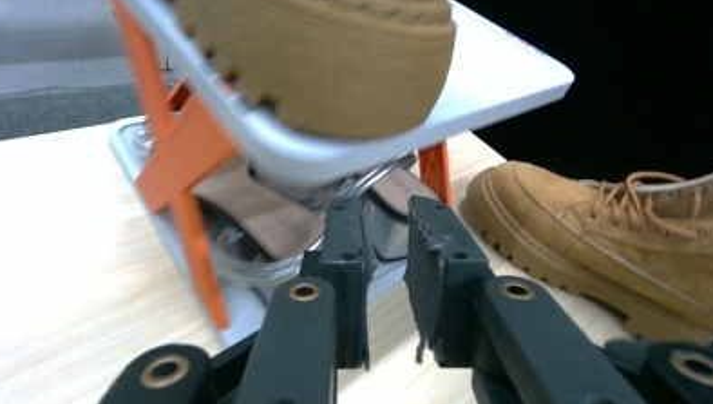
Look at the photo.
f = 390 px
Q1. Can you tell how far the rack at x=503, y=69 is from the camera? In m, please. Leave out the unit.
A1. 0.238

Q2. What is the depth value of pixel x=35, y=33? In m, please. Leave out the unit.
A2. 1.476

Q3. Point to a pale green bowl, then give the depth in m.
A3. not found

